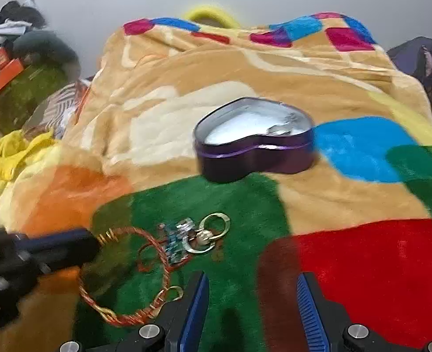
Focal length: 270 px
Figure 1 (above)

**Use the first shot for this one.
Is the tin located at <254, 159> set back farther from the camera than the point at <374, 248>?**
yes

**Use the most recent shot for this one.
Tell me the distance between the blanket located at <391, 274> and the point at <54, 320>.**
approx. 21.5 centimetres

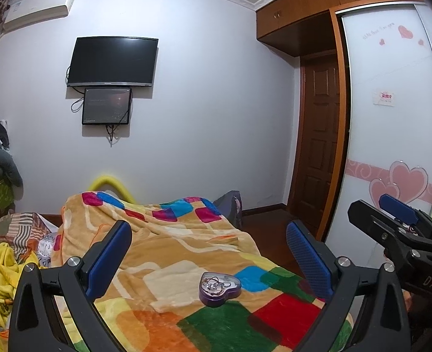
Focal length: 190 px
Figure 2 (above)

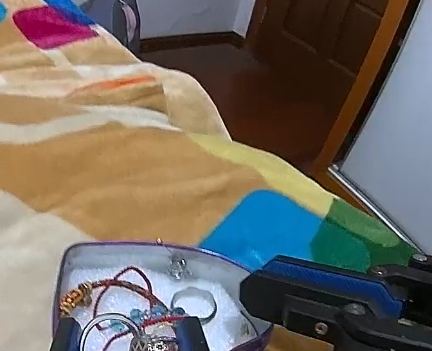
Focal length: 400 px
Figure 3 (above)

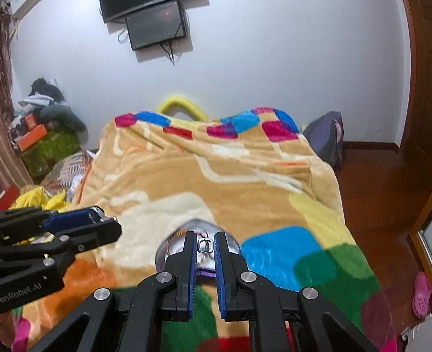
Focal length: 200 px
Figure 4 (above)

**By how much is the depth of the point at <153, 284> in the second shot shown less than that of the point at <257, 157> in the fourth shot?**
18.8 centimetres

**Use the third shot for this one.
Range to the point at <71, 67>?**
approx. 51.0 centimetres

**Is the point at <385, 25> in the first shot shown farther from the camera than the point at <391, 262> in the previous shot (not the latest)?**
yes

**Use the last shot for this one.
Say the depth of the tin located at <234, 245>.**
approx. 22.2 centimetres

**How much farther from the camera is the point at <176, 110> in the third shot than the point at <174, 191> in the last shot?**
12.5 centimetres

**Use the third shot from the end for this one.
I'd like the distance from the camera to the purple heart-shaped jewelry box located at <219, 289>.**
approx. 37.0 centimetres

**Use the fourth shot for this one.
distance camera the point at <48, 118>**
approx. 115.2 centimetres

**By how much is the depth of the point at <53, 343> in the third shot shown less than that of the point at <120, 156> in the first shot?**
19.7 centimetres

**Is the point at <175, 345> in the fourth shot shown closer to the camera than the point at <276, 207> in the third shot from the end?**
yes

